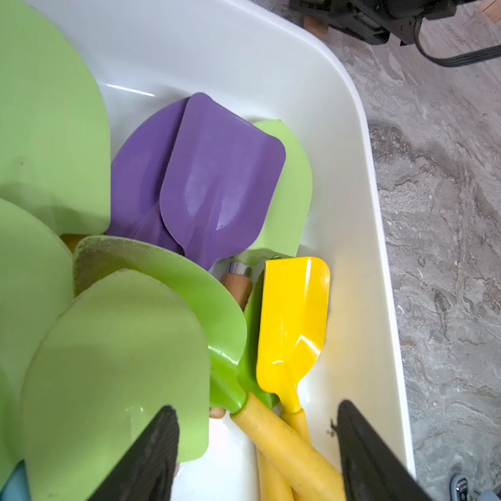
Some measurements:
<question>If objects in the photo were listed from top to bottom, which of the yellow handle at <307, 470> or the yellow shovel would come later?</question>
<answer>the yellow handle</answer>
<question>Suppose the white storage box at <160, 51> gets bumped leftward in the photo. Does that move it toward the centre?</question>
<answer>no</answer>
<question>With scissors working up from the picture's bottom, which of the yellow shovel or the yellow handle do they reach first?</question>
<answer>the yellow handle</answer>
